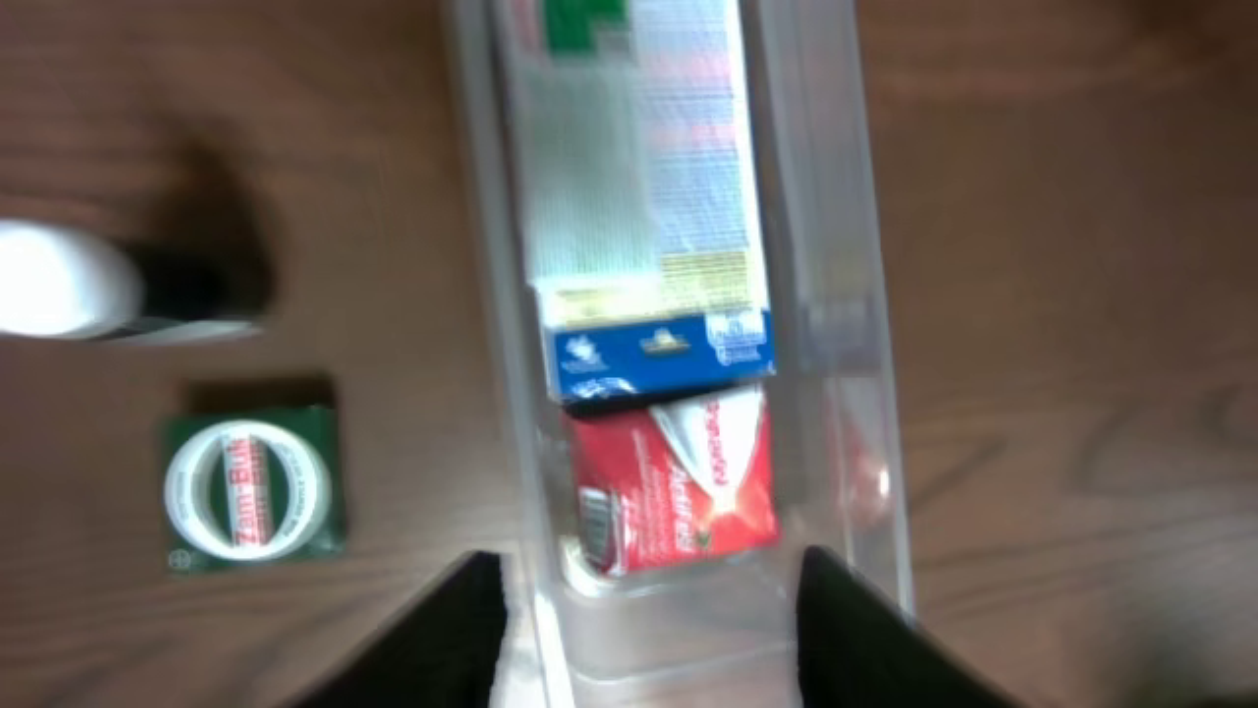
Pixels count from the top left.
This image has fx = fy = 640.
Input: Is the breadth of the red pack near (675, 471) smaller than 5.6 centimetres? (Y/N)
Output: N.
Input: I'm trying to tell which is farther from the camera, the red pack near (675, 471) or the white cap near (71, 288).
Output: The red pack.
